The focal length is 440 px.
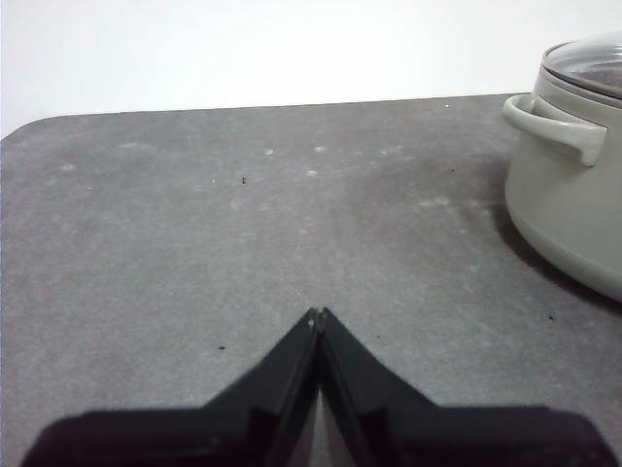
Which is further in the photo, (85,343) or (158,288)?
(158,288)

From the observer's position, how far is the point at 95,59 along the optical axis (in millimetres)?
669

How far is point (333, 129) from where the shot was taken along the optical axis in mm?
625

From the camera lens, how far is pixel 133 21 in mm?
650

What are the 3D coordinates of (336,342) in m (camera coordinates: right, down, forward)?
(0.004, 0.026, 0.105)

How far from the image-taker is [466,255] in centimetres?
36.2

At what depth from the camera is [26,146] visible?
589mm

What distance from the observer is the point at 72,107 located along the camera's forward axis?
0.700 metres

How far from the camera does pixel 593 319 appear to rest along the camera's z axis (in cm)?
29.7

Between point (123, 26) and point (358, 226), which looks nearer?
point (358, 226)

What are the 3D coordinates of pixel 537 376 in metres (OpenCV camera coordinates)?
(0.129, 0.083, 0.260)

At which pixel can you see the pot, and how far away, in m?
(565,205), 0.295 m

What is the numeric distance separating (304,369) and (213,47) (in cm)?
68.4

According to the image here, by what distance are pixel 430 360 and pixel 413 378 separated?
0.060 feet

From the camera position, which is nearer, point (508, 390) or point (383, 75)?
point (508, 390)

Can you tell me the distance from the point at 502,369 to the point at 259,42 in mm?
598

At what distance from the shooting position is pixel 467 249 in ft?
1.209

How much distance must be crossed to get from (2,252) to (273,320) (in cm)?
25.2
